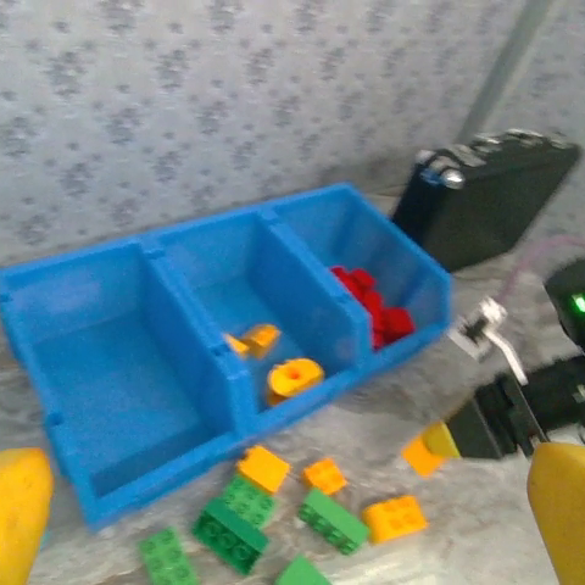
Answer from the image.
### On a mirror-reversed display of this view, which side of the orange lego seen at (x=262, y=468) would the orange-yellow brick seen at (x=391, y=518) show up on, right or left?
left

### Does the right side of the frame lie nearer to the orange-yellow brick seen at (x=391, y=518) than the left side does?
yes

